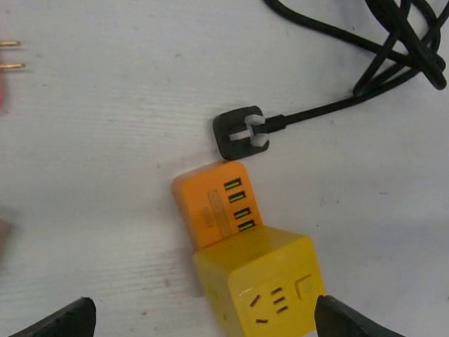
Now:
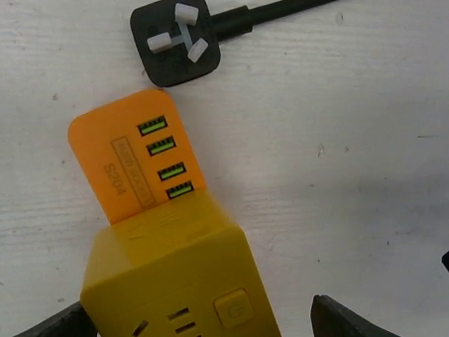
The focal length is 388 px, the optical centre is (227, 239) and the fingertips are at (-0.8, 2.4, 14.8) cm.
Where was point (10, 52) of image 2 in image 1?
[134, 137]
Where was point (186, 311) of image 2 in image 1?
[280, 289]
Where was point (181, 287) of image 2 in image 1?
[279, 273]
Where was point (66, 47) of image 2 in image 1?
[169, 135]
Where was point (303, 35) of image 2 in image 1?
[311, 131]
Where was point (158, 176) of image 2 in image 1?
[233, 216]
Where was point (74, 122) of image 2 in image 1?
[184, 179]
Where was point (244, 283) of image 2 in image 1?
[311, 271]
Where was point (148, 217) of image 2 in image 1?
[235, 240]
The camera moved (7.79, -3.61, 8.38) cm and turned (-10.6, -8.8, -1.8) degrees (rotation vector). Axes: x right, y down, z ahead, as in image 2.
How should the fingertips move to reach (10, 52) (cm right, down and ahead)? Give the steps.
Match in image 1: (134, 137)
Lens distortion: small
Corrected for the turn = (134, 137) rotated by (10.6, 8.8, 1.8) degrees = (196, 57)
Disparity in x = 196 - 10 = 186 px
Pixels from centre = 196 - 227 = -31 px
Depth = (focal length * move right - pixels from centre * move ahead) / disparity = (388 * 7.79 - (-31) * 8.38) / 186 = (3022.52 - (-259.78)) / 186 = 3282.3 / 186 = 17.6 cm
Right of the camera ≈ -10.0 cm
Down from the camera ≈ -8.6 cm
From the fingertips = (right, down, depth) - fingertips = (-10.0, -8.6, 17.6) - (-0.8, 2.4, 14.8) = (-9.2, -11.0, 2.8) cm
Between the fingers? no
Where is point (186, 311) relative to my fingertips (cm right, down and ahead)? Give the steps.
Match in image 1: (280, 289)
Lens distortion: small
Corrected for the turn = (280, 289) rotated by (10.6, 8.8, 1.8) degrees = (342, 220)
Disparity in x = 342 - 186 = 156 px
Pixels from centre = 342 - 227 = 115 px
Depth = (focal length * move right - pixels from centre * move ahead) / disparity = (388 * 7.79 - 115 * 8.38) / 156 = (3022.52 - 963.7) / 156 = 2058.82 / 156 = 13.2 cm
Right of the camera = (x - centre x) * depth / focal length = (186 - 227) * 13.2 / 388 = -1.4 cm
Down from the camera = (y - centre y) * depth / focal length = (311 - 239) * 13.2 / 388 = 2.4 cm
From the fingertips = (right, down, depth) - fingertips = (-1.4, 2.4, 13.2) - (-0.8, 2.4, 14.8) = (-0.6, 0.0, -1.6) cm
Between the fingers? maybe
